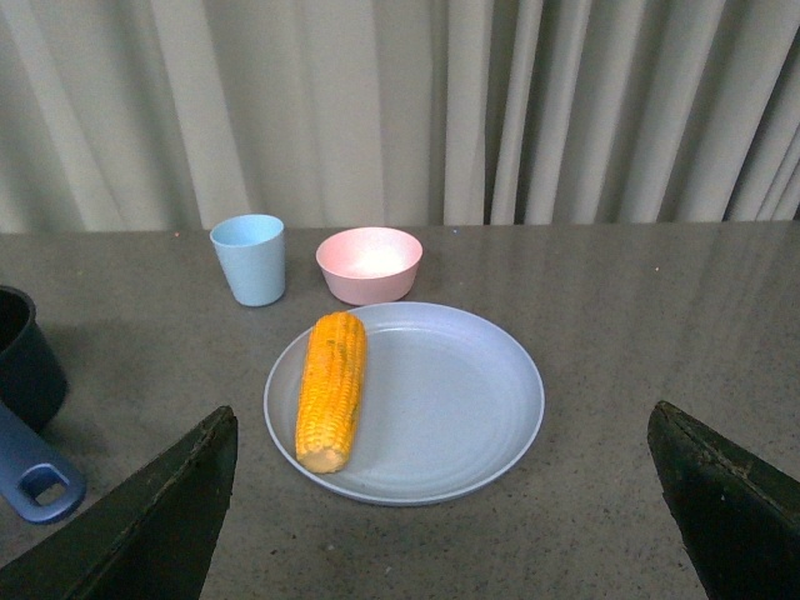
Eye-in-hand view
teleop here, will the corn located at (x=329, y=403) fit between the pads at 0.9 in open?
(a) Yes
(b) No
b
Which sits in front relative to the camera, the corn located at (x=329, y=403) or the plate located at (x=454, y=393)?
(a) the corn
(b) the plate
a
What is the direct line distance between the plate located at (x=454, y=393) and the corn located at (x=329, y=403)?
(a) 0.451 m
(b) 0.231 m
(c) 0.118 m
c
